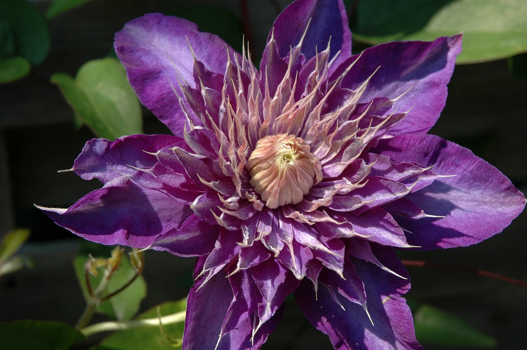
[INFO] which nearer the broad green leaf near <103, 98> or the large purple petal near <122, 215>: The large purple petal.
